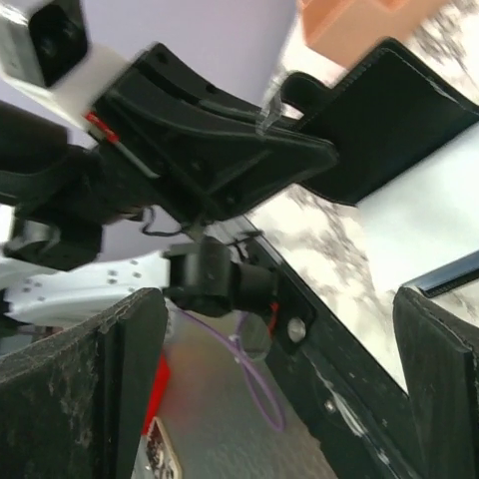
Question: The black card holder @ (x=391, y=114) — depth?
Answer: Approximately 215 mm.

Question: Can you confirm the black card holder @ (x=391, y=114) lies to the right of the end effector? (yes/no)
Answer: Yes.

